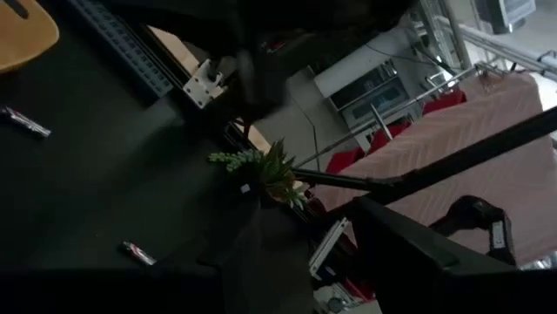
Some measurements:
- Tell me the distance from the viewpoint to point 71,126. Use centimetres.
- 31.1 centimetres
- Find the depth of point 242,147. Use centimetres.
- 57.9 centimetres
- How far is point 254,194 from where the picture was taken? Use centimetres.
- 51.9 centimetres
